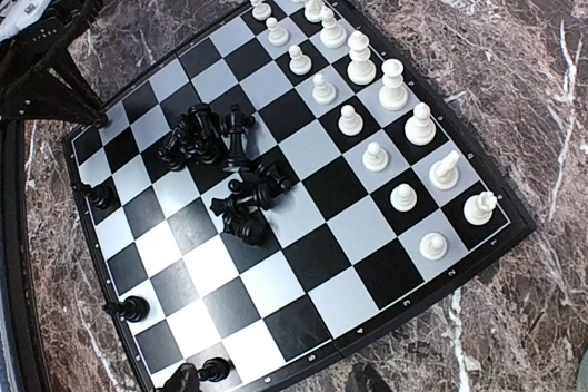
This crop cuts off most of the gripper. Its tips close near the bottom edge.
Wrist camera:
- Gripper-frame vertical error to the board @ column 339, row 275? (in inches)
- In the gripper's own frame, the vertical correction needed to align with the board @ column 339, row 275 is 2.2 inches down.
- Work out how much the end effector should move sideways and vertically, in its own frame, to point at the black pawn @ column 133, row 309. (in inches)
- Move the gripper 3.9 inches to the left and 3.7 inches down.
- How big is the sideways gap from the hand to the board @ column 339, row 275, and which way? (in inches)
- About 1.5 inches to the right, I think.
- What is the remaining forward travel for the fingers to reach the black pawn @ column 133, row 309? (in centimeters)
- The black pawn @ column 133, row 309 is 12.3 centimeters ahead.
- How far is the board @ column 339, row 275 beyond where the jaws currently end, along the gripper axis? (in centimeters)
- 11.5 centimeters from the fingertips.
